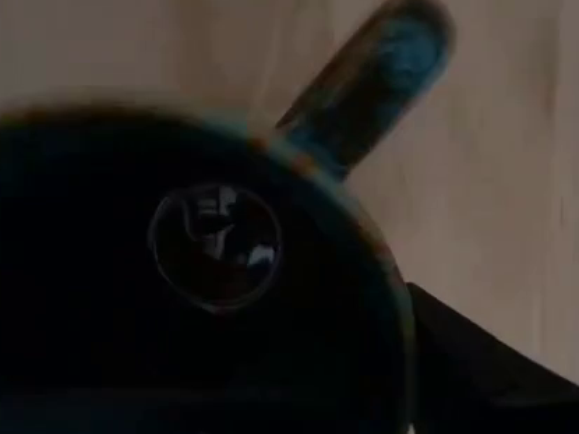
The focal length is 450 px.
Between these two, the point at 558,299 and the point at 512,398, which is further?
the point at 558,299

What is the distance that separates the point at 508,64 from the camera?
0.582 ft

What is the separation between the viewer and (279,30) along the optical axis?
0.573ft

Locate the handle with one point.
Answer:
(364,87)

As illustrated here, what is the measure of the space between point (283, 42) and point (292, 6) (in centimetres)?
1.4

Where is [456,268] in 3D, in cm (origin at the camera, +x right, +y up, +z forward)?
(7.4, -2.3, 19.3)

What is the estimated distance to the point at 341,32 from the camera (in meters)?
0.17

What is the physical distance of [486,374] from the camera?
61 mm

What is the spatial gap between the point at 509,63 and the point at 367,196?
8.0 cm

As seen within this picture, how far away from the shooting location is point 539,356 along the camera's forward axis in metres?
0.20

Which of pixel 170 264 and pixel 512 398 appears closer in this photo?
pixel 512 398

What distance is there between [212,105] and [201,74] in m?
0.01

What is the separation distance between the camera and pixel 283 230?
151 mm

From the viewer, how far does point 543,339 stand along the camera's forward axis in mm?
199

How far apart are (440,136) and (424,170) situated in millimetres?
16

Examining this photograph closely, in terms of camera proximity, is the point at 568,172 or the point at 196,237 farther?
the point at 568,172

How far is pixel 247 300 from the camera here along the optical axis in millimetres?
155

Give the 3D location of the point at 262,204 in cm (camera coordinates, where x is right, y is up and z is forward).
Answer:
(-0.8, 0.4, 15.0)
